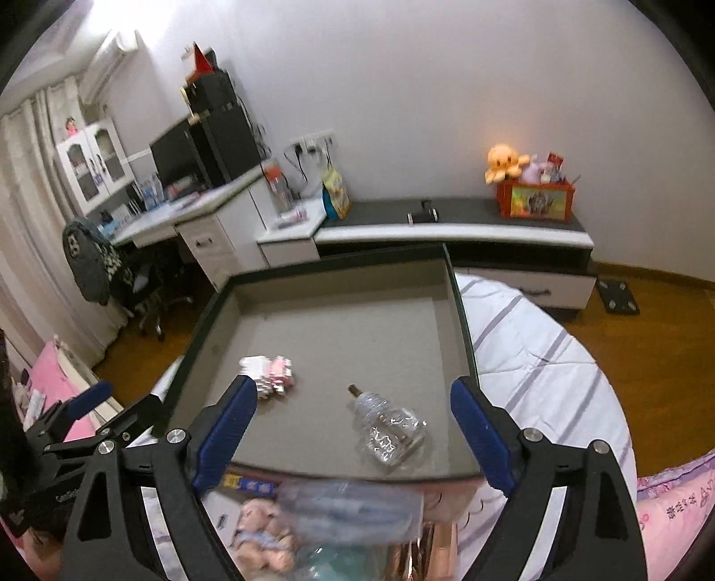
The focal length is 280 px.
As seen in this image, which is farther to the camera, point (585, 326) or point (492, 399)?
point (585, 326)

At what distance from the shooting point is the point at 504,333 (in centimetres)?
24.5

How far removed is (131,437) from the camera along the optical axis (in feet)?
0.352

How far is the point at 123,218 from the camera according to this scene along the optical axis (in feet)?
5.438

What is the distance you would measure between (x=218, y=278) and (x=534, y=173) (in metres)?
1.510

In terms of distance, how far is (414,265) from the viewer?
11.96 inches

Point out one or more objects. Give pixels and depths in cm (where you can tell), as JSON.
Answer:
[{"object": "doll", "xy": [264, 532], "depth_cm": 13.4}, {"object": "cork", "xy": [355, 389]}, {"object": "grey floor", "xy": [340, 326], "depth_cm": 30.8}, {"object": "clear bag", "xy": [353, 510]}]

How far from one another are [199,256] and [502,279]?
1.374m

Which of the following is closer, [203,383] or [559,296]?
[203,383]

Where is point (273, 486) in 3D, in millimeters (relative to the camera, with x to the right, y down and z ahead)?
(-63, 143, 180)

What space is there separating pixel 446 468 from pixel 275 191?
140.7 centimetres

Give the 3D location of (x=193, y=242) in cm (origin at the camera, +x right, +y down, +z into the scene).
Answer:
(-74.7, -30.5, 112.5)

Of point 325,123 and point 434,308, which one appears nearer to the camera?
point 434,308

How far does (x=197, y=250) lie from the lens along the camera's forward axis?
1156 millimetres

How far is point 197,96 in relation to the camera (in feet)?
2.706

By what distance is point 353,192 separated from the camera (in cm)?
133.1

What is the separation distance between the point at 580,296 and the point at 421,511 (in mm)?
1222

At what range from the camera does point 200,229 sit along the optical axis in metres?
1.054
